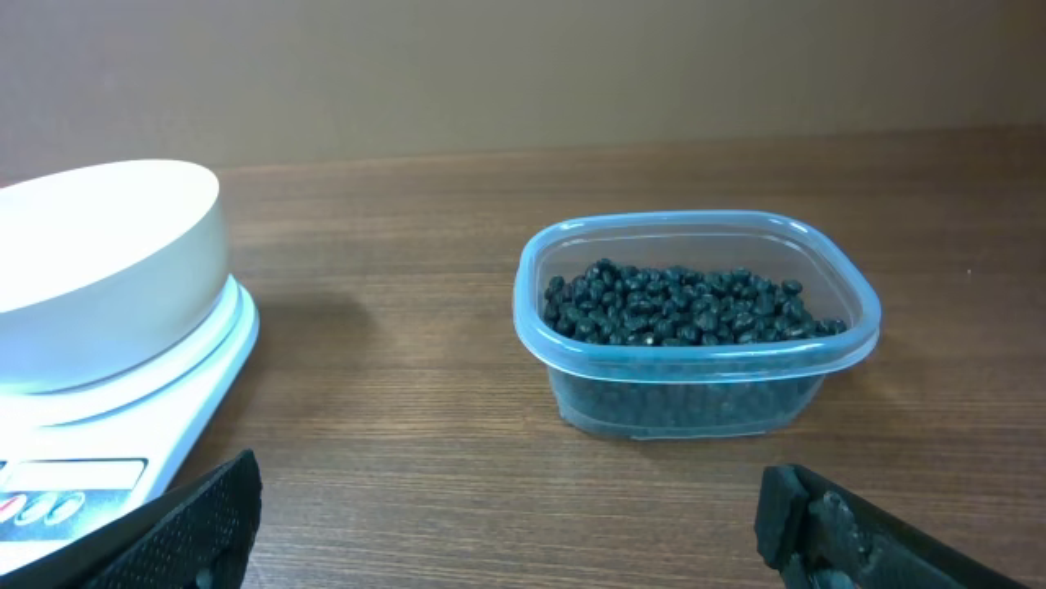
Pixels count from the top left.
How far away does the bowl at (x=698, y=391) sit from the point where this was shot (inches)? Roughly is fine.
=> 9
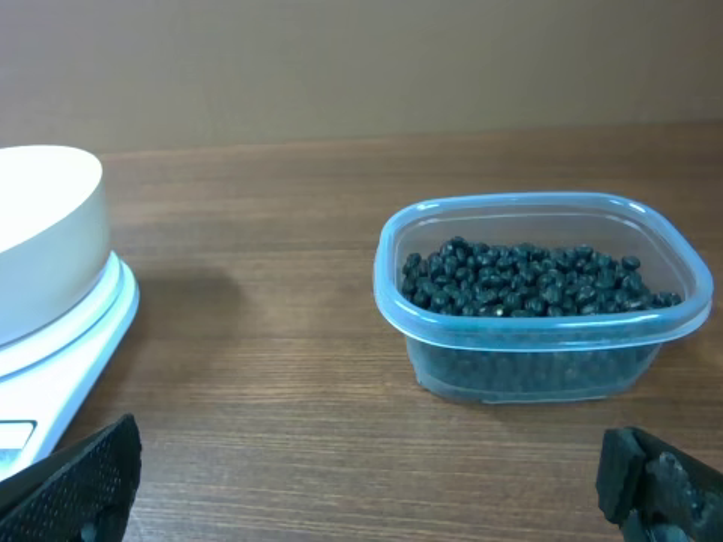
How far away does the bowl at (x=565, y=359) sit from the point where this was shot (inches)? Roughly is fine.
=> 9
